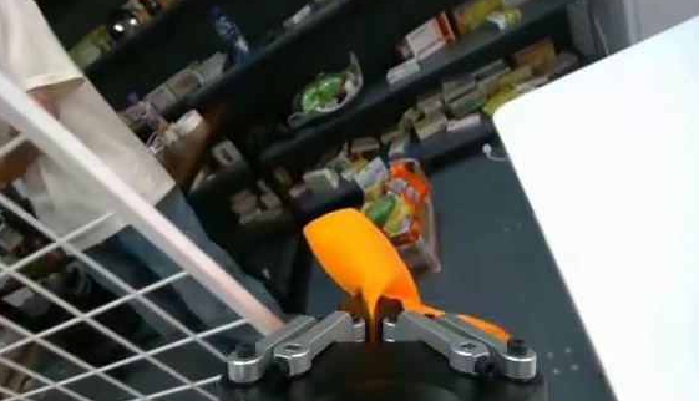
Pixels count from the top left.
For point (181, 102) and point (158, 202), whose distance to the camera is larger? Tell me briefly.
point (181, 102)
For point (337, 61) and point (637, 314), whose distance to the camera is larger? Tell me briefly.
point (337, 61)
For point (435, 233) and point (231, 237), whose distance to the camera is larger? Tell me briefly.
point (231, 237)
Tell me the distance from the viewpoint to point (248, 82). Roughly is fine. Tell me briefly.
It's 187 centimeters away.
